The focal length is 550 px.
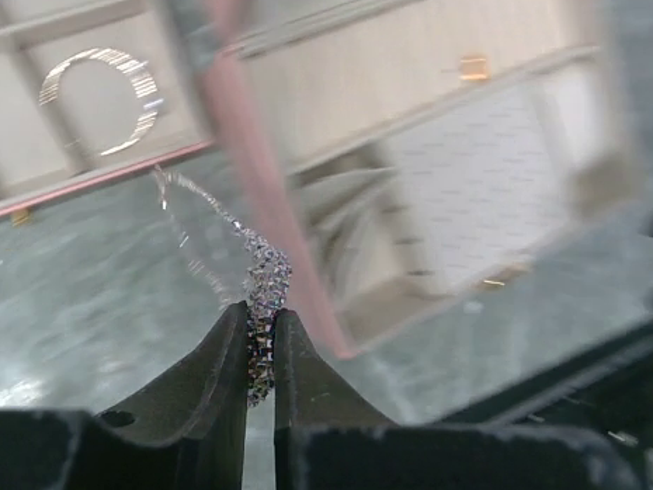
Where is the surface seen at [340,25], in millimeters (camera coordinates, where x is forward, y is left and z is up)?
(293, -7, 116)

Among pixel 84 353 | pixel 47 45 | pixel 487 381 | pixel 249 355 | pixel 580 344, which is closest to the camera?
pixel 249 355

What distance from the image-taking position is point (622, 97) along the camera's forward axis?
46.6 cm

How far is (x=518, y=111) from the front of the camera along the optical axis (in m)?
0.332

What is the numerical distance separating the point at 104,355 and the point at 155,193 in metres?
0.103

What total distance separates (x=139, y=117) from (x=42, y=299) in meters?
0.121

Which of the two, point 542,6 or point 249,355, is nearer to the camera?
point 249,355

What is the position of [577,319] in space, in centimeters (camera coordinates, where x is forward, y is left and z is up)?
(46.7, -20.7, -6.2)

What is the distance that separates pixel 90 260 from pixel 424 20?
23.6 centimetres

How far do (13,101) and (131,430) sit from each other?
28.8 cm

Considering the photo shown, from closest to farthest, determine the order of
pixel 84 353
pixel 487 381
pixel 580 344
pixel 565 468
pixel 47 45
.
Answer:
pixel 565 468 < pixel 47 45 < pixel 84 353 < pixel 487 381 < pixel 580 344

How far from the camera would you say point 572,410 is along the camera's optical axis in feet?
1.541

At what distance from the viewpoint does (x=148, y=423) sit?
0.070 m

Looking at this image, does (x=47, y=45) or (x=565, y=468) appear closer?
(x=565, y=468)

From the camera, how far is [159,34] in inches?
12.39

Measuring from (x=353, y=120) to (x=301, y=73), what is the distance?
37mm

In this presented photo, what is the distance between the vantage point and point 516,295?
440 millimetres

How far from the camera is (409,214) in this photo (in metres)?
0.306

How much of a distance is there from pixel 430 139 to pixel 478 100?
0.039 metres

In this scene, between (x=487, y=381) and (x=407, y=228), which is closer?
(x=407, y=228)

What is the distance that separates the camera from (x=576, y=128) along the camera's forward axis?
34.9 centimetres

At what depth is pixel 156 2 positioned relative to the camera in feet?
0.982

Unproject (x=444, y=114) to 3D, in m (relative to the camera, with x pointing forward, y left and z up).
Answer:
(0.314, -0.066, 0.073)
